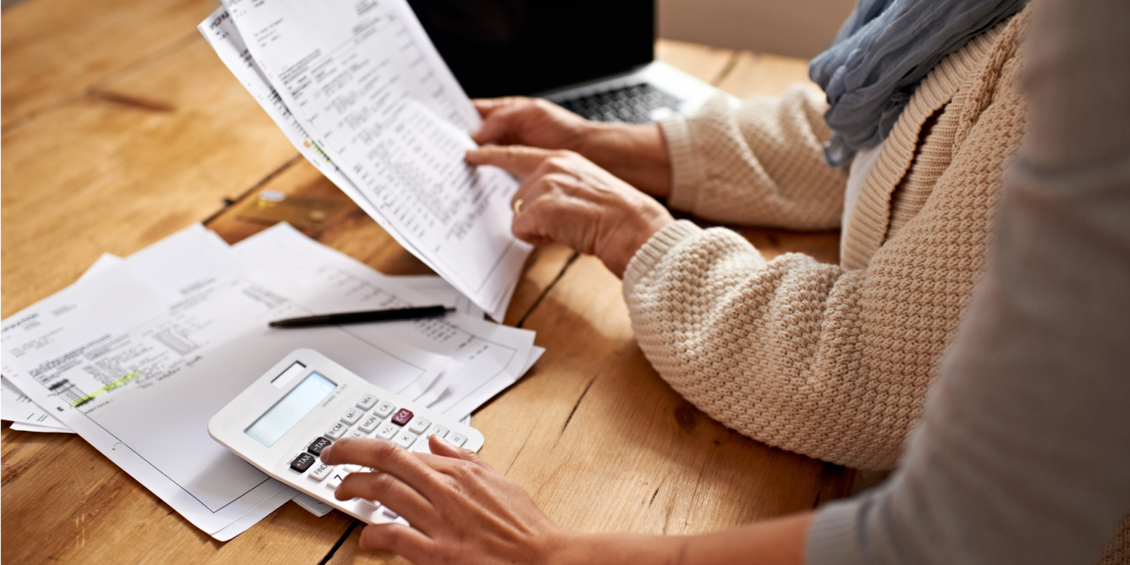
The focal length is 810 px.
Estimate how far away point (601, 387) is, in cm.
56.9
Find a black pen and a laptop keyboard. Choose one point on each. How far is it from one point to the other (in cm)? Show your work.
Black pen: pixel (363, 317), depth: about 60.4 cm
Laptop keyboard: pixel (621, 104), depth: about 88.8 cm
Difference in the image plane: about 30.6 cm
Depth difference = 88.8 - 60.4 = 28.4 cm
Distance = sqrt(difference in the image plane^2 + depth difference^2) = sqrt(30.6^2 + 28.4^2) = 41.7 cm
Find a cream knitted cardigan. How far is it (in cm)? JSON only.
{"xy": [807, 307], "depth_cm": 50.3}
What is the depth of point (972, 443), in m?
0.317
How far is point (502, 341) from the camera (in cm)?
59.8
